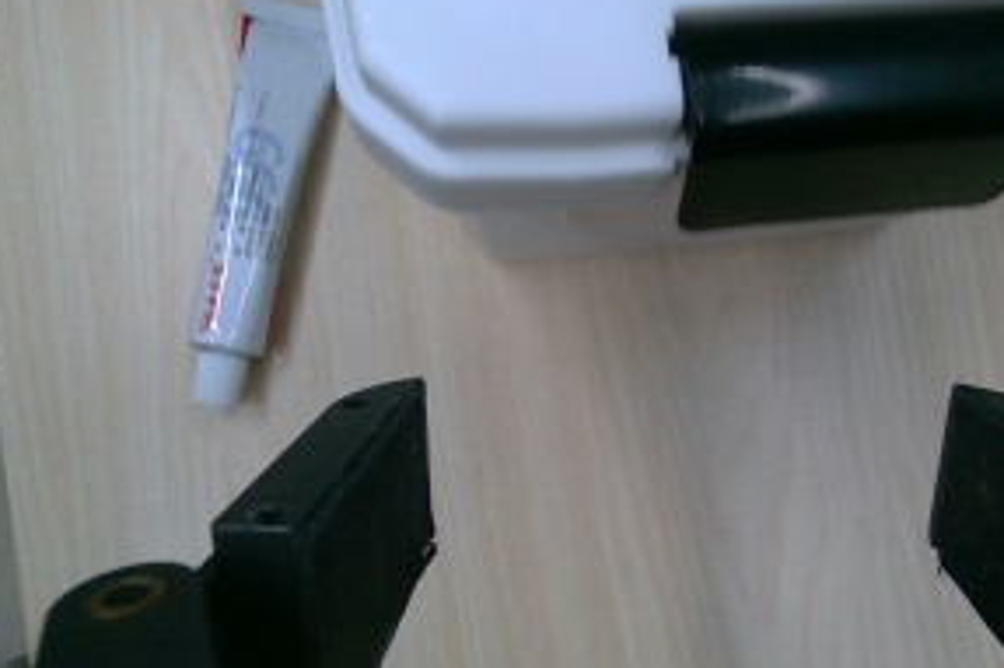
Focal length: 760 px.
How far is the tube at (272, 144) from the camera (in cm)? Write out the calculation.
Real size ~ 13.3 cm
Opposite edges: (230, 402), (295, 5)
Size in the image = sqrt((295 - 230)**2 + (402 - 5)**2) = 402 px
Depth = focal length * real size / size in the image = 760 * 13.3 / 402 = 25.1 cm
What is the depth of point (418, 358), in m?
0.257
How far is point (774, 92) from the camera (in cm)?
12.1
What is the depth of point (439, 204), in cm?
13.7
